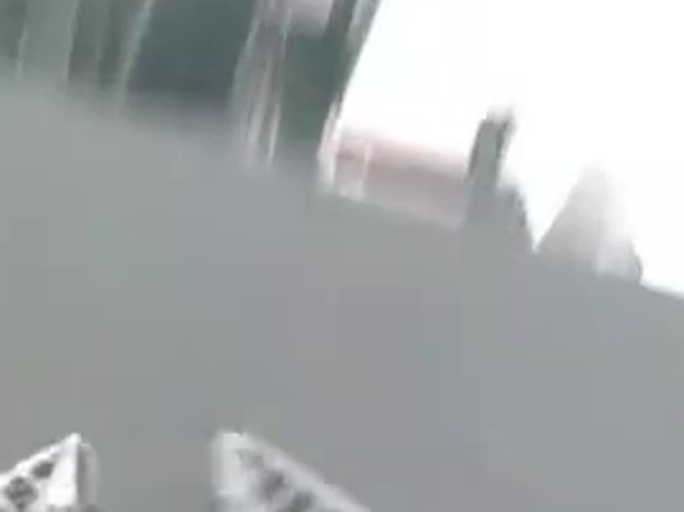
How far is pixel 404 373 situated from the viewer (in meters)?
0.398

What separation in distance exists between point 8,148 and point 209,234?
8.3cm

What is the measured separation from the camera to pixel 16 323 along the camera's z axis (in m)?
0.360

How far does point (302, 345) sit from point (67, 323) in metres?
0.081

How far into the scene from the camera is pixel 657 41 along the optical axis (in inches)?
53.91

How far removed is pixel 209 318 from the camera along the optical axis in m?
0.389

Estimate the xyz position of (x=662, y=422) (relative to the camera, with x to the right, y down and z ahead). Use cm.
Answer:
(11.0, 5.8, 41.9)

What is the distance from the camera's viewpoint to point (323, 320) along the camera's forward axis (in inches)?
15.95

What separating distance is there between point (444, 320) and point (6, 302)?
0.517 ft

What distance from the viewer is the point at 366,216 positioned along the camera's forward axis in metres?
0.457

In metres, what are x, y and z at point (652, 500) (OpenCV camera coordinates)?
(0.099, 0.079, 0.390)

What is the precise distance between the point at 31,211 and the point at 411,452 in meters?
0.156

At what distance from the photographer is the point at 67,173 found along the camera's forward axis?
422 mm

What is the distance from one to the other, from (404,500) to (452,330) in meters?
0.083

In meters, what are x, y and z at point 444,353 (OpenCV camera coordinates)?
(0.036, 0.034, 0.412)

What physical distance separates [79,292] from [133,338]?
0.026 metres

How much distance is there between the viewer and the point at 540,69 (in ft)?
4.582

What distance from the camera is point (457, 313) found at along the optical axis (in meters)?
0.430
